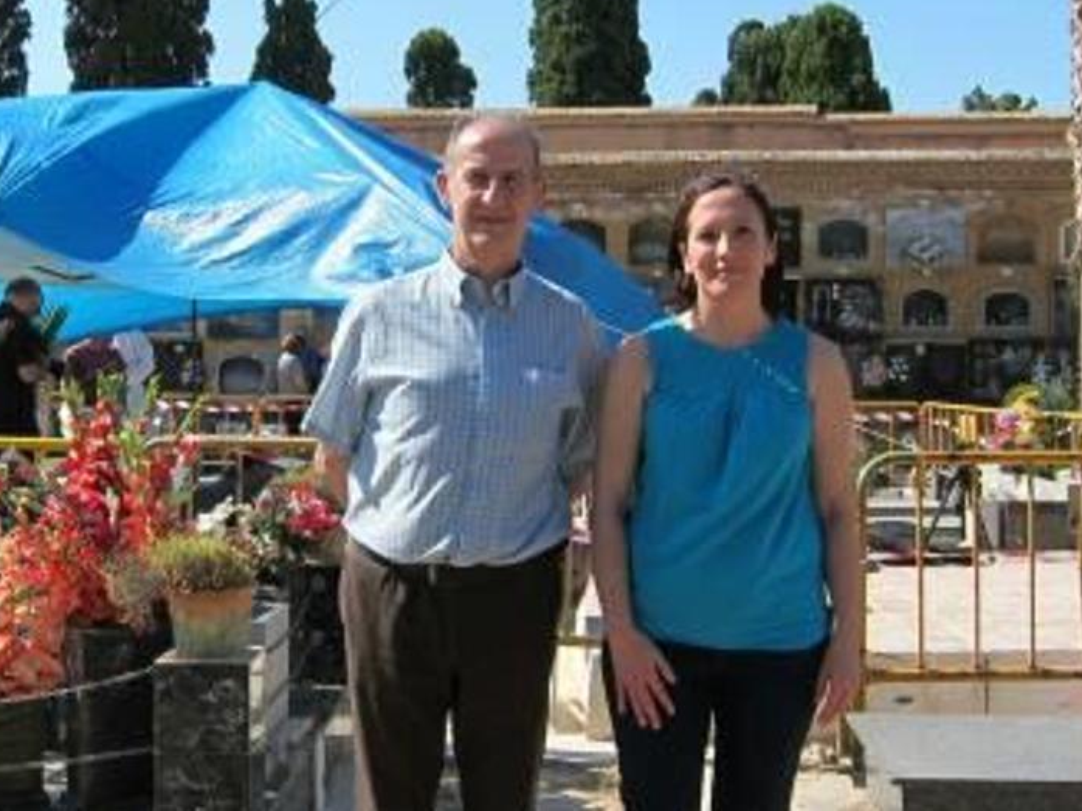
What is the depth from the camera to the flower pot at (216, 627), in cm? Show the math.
Edge pixels: (168, 608), (253, 608)
Physical span across the view ≈ 19.6 cm
Span in pixels = 253 - 168 = 85 px
Focal length ≈ 2060 px
Depth = focal length · physical span / span in pixels = 2060 · 19.6 / 85 = 475.0 cm
